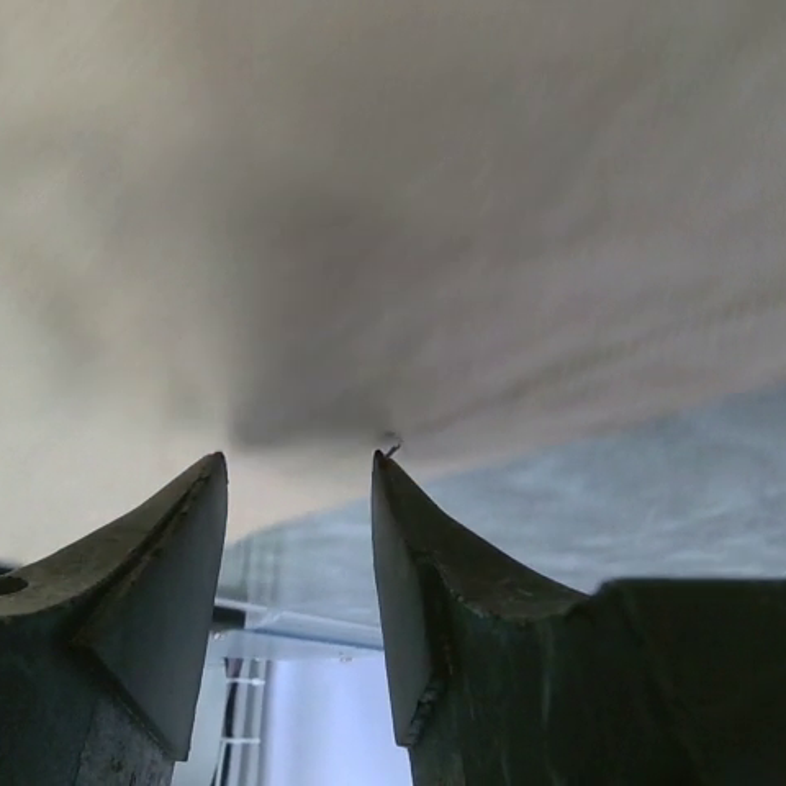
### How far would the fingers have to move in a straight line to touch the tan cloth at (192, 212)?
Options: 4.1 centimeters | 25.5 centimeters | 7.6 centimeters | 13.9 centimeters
7.6 centimeters

